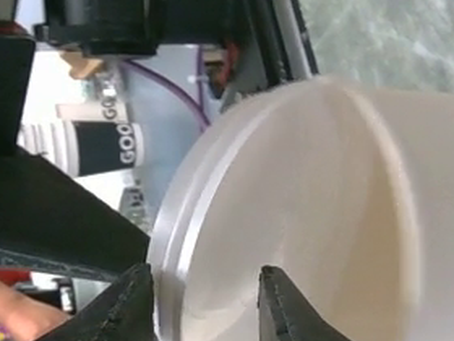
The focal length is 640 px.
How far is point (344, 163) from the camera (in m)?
0.144
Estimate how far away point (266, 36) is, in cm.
46.9
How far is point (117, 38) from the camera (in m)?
0.450
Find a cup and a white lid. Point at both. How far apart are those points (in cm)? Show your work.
Cup: pixel (449, 226), depth ≈ 13.1 cm
White lid: pixel (276, 187), depth ≈ 14.5 cm
Difference across the image ≈ 3.6 cm
Depth difference = 14.5 − 13.1 = 1.4 cm
Distance = √(difference across the image² + depth difference²) = √(3.6² + 1.4²) = 3.9 cm
